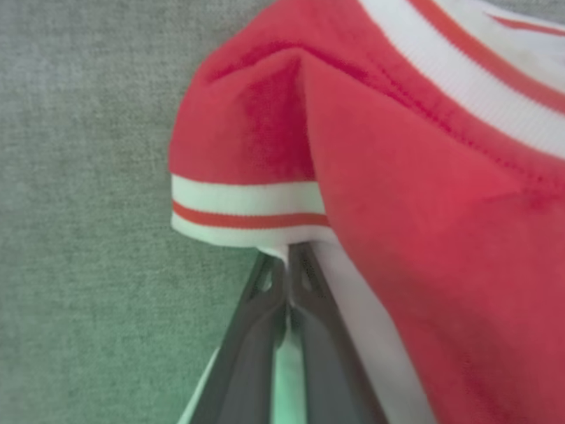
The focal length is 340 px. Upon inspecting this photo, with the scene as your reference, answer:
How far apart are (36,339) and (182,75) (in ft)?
0.310

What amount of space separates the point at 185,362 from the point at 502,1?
0.507ft

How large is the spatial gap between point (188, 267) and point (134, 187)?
0.029m

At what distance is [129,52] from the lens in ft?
0.317

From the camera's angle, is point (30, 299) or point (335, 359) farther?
point (30, 299)

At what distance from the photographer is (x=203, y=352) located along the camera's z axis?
11.4 centimetres

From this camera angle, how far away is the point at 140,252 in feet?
0.349

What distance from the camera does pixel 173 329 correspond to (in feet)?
0.367

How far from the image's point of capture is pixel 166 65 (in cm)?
9.8

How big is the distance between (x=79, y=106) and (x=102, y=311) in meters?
0.063

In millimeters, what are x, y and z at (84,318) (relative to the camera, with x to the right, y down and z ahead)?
(-62, 33, 110)

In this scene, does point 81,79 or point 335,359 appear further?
point 81,79

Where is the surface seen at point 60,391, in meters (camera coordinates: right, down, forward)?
(-0.072, 0.058, 0.114)

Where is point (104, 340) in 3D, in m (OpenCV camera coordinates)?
(-0.056, 0.041, 0.111)

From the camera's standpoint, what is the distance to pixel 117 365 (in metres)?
0.113

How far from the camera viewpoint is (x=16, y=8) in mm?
93

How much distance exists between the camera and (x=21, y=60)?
95 millimetres

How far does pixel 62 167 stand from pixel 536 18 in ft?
0.510

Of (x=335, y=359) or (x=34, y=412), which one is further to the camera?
(x=34, y=412)

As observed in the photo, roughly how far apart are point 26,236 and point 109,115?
0.044 meters

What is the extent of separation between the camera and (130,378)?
4.51 inches
